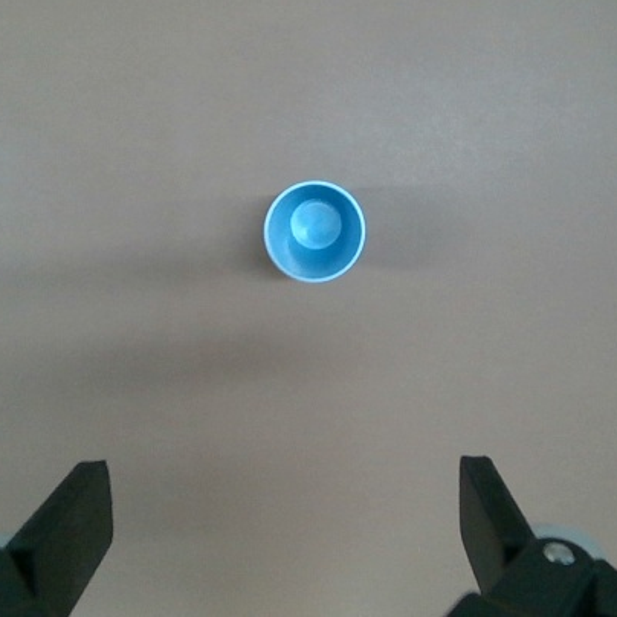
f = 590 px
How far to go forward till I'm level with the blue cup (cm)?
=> 40.0
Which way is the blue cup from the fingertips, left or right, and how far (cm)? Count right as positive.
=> 0.6
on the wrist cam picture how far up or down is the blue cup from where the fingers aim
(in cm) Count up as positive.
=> 4.4
